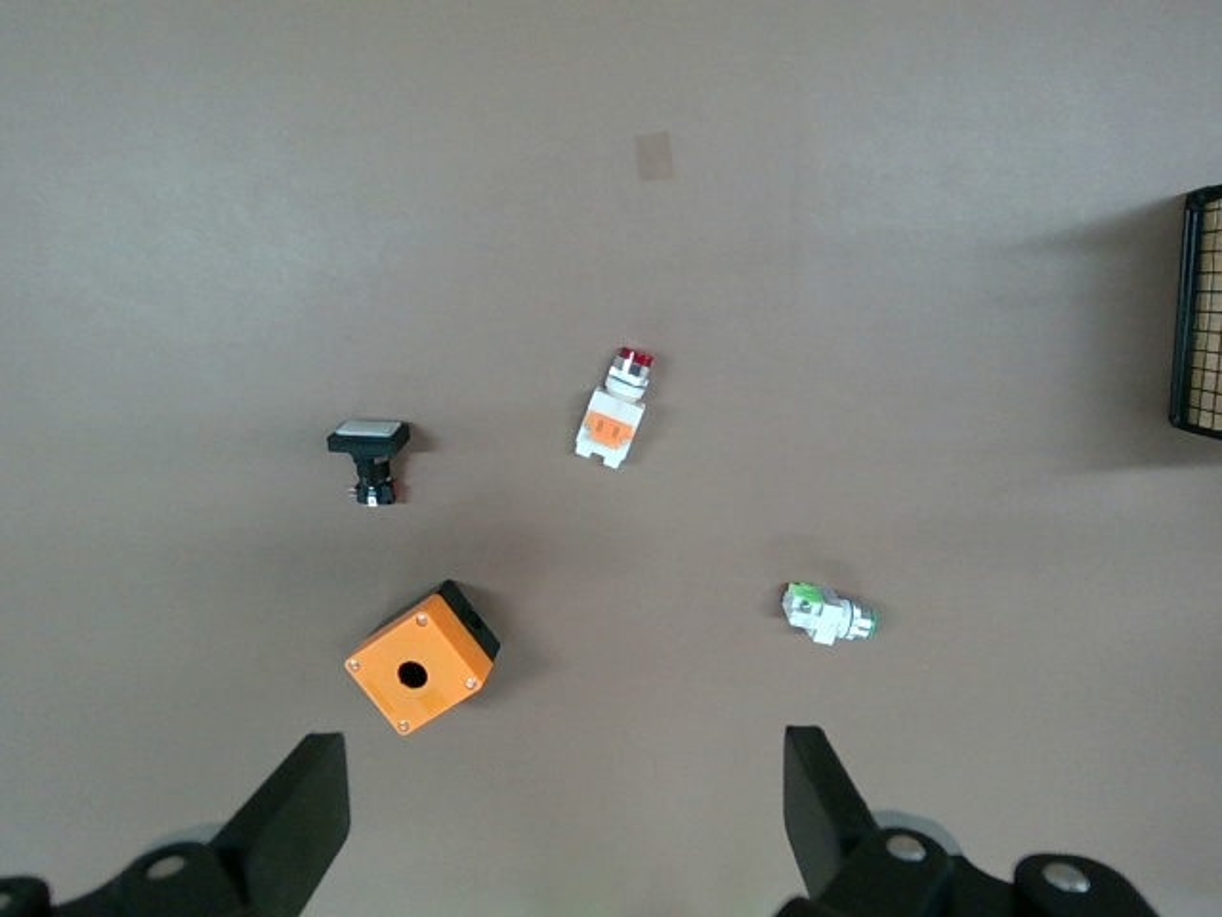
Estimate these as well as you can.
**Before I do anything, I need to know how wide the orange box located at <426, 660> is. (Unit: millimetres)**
Just about 96mm.

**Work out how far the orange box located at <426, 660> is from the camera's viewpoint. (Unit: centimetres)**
It's roughly 52.5cm from the lens.

